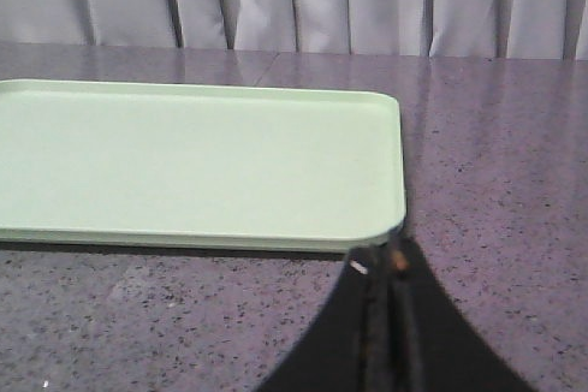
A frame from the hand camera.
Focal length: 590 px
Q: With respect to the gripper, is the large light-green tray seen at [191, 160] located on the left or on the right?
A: Hmm, left.
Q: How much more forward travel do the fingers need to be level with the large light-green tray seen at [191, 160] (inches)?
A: Approximately 11.3 in.
